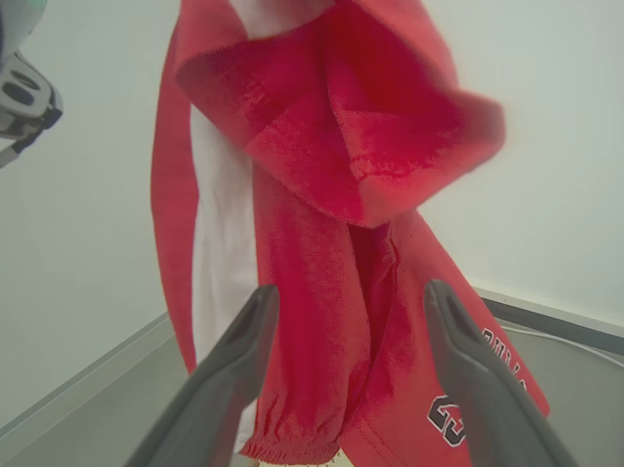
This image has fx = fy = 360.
[request] What's the depth to the spot at column 563, row 268, in centimeters? A rough figure will do. Leave out the unit.
[reply] 60
[request] Say whether the spot at column 439, row 317 is located less than 4 cm from the camera that shot this. Yes or no?
[reply] No.
[request] Which is nearer to us in this shot, the spot at column 155, row 375 or the spot at column 528, row 350?
[reply] spot at column 528, row 350
[request] Along the viewing direction, how far away is the spot at column 23, row 348, in centimeters? A rough figure will do. Leave out the unit.
[reply] 69
[request] Could you check if the spot at column 4, row 223 is closer to the camera than 30 cm? Yes or no?
[reply] No.
[request] From the viewpoint of this shot, is the spot at column 211, row 421 under 2.9 cm away? Yes or no?
[reply] No.
